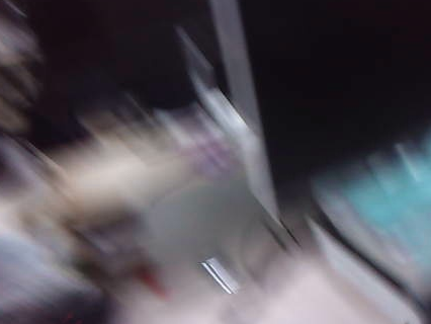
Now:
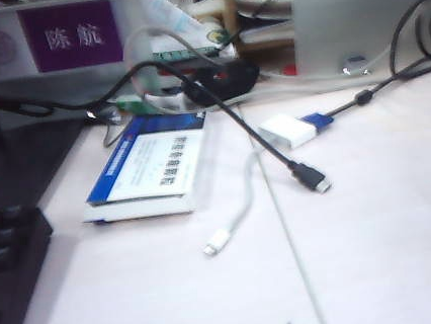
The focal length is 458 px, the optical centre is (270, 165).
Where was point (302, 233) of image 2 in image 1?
out of view
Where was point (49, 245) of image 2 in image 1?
out of view
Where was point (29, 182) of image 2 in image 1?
out of view
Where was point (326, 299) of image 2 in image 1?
out of view
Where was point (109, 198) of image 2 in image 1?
out of view
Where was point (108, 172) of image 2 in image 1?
out of view
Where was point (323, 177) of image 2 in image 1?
out of view
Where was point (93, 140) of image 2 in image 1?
out of view
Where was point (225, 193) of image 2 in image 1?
out of view
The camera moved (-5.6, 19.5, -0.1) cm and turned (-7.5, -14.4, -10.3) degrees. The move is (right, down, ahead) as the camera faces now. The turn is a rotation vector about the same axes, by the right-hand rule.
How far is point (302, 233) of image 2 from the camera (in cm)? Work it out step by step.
Same point in image 1: out of view, so can't triangulate
Estimated depth ~ 38.3 cm
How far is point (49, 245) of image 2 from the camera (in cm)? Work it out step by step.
Same point in image 1: out of view, so can't triangulate
Estimated depth ~ 40.4 cm
